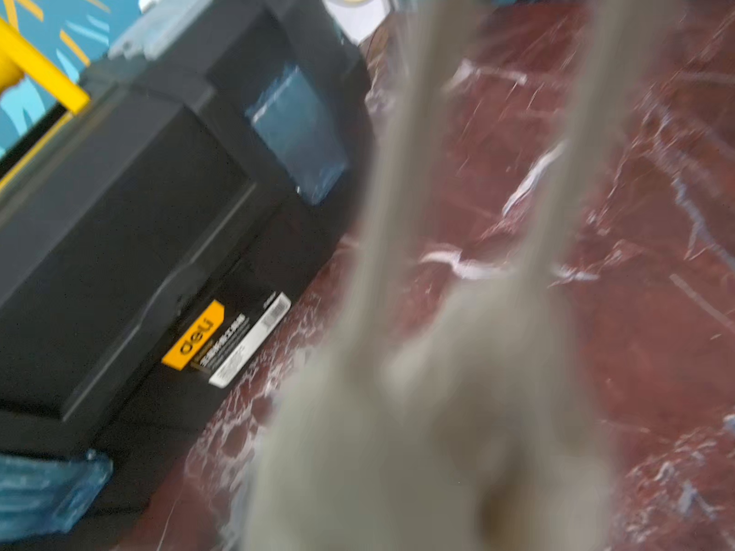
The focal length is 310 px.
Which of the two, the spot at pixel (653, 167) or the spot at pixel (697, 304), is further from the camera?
The spot at pixel (653, 167)

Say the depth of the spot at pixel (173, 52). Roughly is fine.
About 16 centimetres

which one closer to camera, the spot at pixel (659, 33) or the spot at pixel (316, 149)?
The spot at pixel (316, 149)

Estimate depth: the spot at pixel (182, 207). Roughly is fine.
About 17 centimetres

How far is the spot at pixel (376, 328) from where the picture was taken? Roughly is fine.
About 25 centimetres

